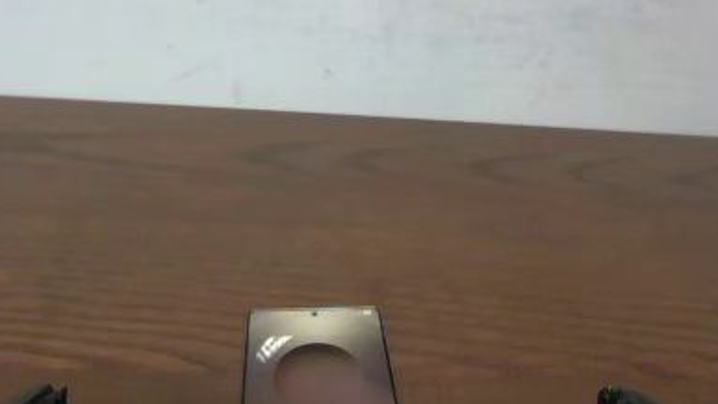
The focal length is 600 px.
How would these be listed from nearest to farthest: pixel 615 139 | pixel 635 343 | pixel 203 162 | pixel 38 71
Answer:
pixel 635 343
pixel 203 162
pixel 38 71
pixel 615 139

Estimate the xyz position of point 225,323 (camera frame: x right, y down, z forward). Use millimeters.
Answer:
(-76, 69, 340)

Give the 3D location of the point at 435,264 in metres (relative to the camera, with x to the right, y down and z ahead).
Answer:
(0.050, 0.042, 0.404)

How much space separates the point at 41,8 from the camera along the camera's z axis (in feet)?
1.775

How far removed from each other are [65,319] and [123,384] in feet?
0.205

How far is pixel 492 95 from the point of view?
0.622m

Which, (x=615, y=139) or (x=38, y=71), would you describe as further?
(x=615, y=139)

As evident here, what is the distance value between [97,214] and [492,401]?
0.291 meters

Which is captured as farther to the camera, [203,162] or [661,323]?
[203,162]

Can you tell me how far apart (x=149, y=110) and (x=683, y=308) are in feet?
1.559

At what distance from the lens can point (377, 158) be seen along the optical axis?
0.527 meters

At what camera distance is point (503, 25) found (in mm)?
585

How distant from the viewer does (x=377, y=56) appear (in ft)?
1.935

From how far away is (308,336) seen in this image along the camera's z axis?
0.331m

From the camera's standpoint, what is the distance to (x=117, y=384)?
0.971 ft

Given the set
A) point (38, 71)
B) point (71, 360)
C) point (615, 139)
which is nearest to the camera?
point (71, 360)

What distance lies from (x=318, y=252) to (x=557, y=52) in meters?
0.354

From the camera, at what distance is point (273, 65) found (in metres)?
0.585

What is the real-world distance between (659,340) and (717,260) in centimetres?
12.1

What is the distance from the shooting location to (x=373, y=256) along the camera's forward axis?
1.325 ft

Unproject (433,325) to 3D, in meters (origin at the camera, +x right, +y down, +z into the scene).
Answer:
(0.043, 0.072, 0.352)

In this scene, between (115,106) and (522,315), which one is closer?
(522,315)

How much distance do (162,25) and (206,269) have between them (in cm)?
28.7
